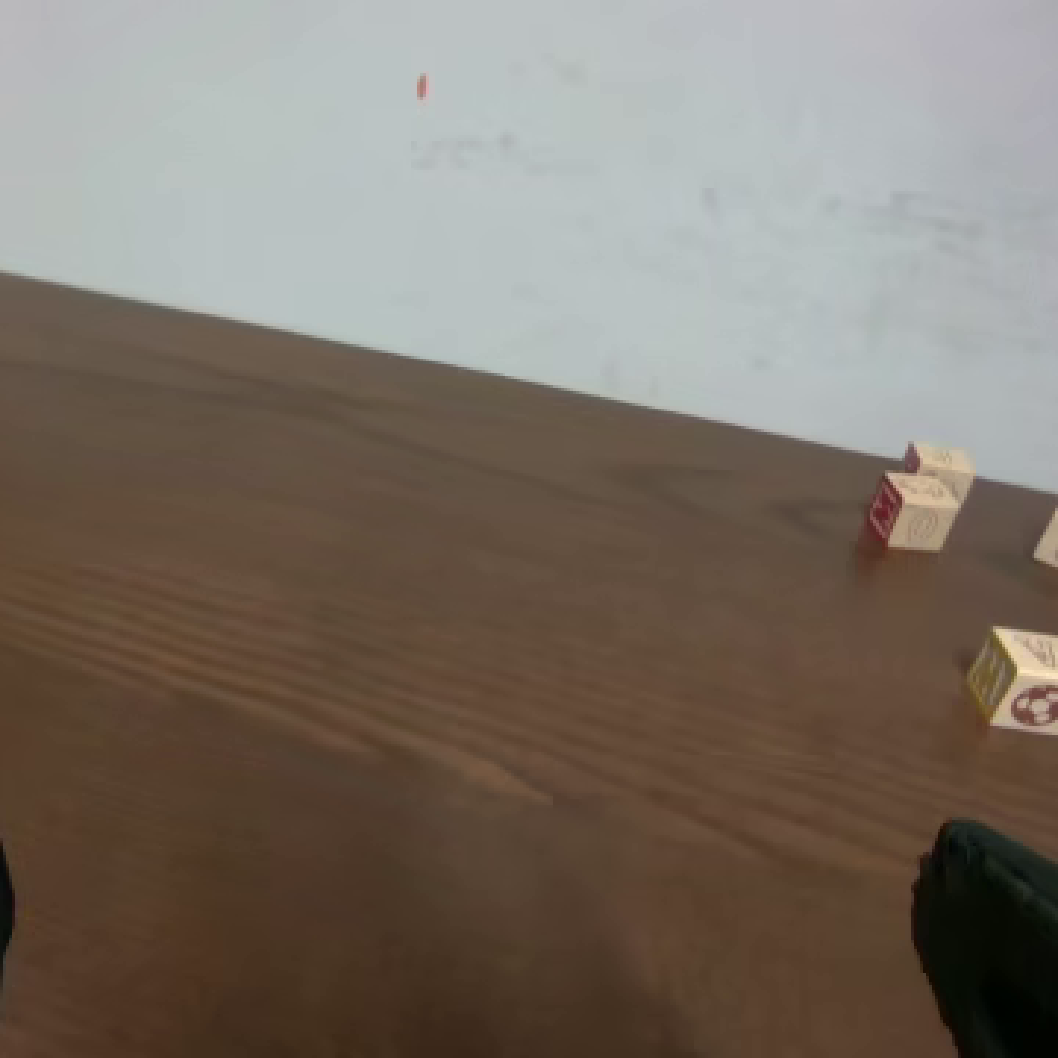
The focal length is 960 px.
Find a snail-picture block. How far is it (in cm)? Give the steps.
Position in the image: (912, 509)
Endpoints: (874, 497), (947, 528)
Apparent span = √((947 − 874)² + (528 − 497)²) = 79 px
Real span ≈ 3.9 cm
Distance from the camera = focal length × real span ÷ apparent span = 960 × 3.9 ÷ 79 = 47.4 cm
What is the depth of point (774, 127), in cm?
52.0
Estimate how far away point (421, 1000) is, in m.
0.260
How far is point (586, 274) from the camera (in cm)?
58.5
